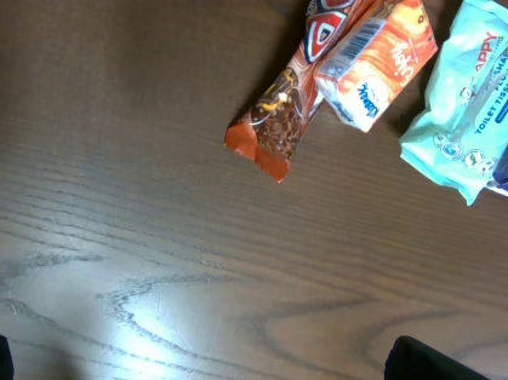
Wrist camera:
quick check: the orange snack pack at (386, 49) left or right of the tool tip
Right, judging by the image.

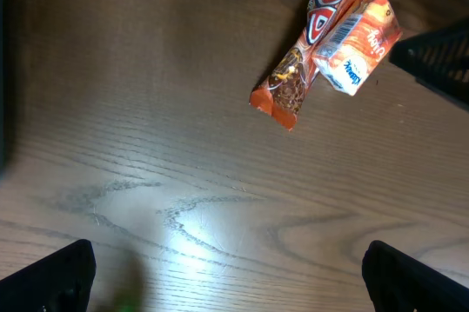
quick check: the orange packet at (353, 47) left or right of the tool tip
Right, judging by the image.

